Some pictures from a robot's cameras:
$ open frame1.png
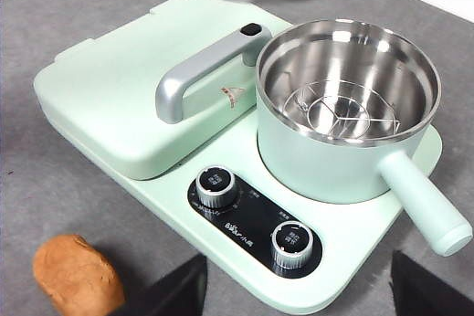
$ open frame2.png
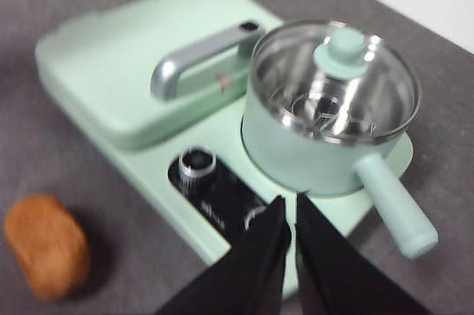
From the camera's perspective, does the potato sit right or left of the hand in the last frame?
Left
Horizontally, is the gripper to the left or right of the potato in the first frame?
Right
